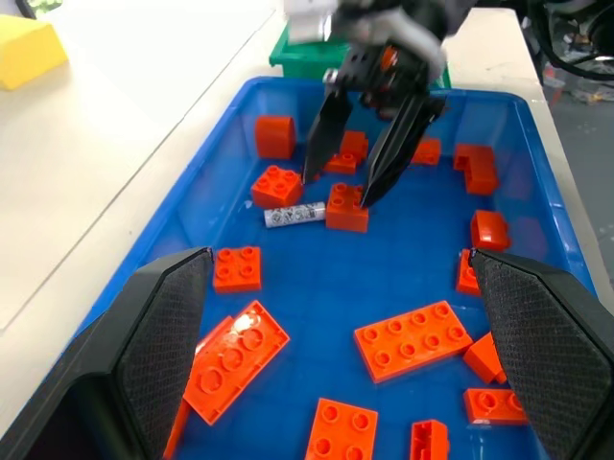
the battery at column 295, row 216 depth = 27.1 centimeters
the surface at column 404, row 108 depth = 22.3 centimeters
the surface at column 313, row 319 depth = 22.7 centimeters
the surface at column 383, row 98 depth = 23.5 centimeters
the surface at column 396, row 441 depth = 18.0 centimeters
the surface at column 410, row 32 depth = 20.9 centimeters
